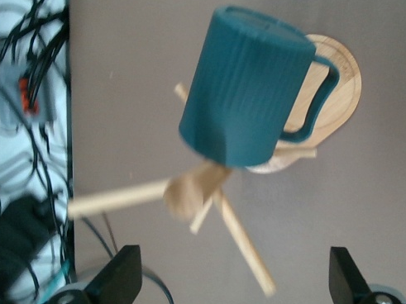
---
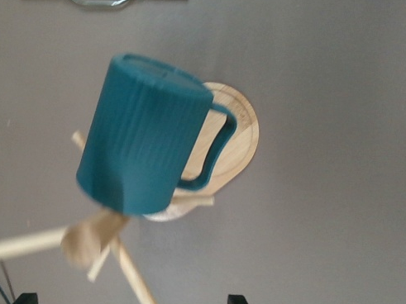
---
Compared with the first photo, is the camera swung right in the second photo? yes
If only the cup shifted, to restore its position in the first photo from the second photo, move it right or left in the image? right
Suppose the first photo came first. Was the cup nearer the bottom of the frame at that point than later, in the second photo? no
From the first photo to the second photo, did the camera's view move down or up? up
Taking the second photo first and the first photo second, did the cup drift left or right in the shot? right
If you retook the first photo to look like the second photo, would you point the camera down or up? up
